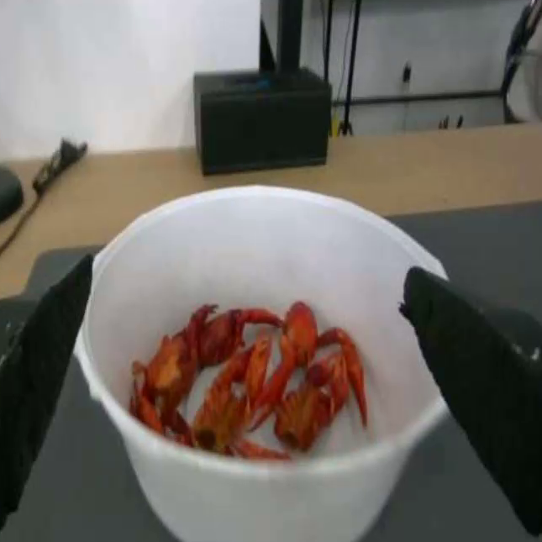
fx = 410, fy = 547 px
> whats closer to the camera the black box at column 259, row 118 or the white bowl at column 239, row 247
The white bowl is in front.
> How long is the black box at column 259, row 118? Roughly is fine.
Maybe 21 centimetres.
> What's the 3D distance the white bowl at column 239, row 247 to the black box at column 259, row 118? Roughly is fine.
roughly 31 centimetres
